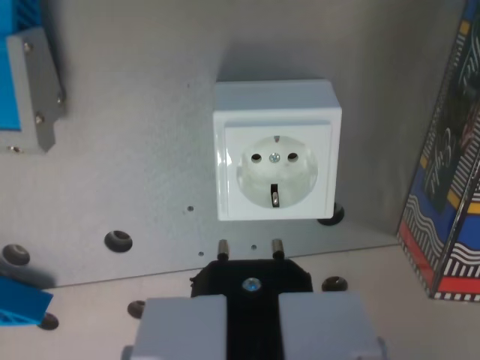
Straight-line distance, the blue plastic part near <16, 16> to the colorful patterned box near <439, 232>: 9 inches.
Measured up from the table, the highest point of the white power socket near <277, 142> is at 2 inches.
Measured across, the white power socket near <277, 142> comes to 2 inches.
